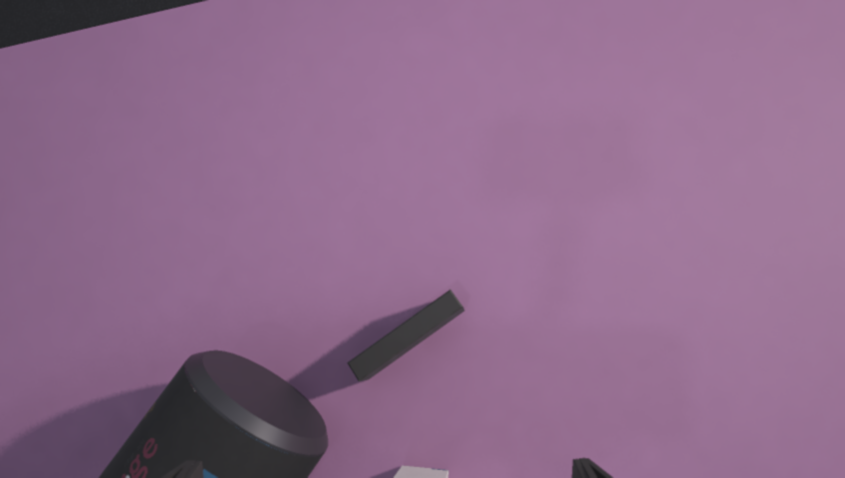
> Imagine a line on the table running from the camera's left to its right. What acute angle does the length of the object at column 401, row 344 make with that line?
Approximately 35 degrees.
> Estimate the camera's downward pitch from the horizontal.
Approximately 75 degrees.
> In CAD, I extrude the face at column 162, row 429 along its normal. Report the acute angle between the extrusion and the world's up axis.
Approximately 24 degrees.
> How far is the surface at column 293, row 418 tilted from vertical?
Approximately 0 degrees.
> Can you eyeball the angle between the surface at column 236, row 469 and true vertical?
Approximately 59 degrees.
